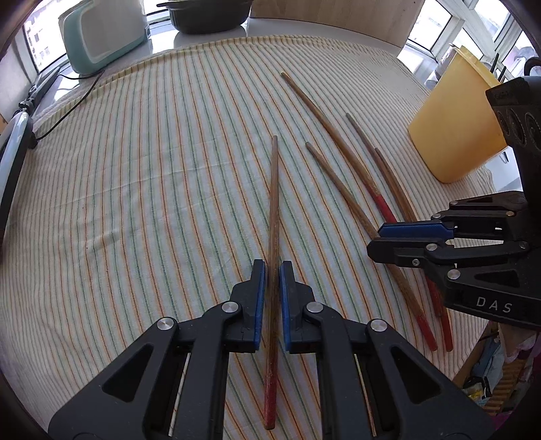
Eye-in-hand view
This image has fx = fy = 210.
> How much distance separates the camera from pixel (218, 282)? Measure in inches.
4.7 inches
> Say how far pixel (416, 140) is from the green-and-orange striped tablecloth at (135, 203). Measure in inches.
11.4 inches
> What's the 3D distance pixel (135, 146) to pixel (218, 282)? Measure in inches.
5.2 inches
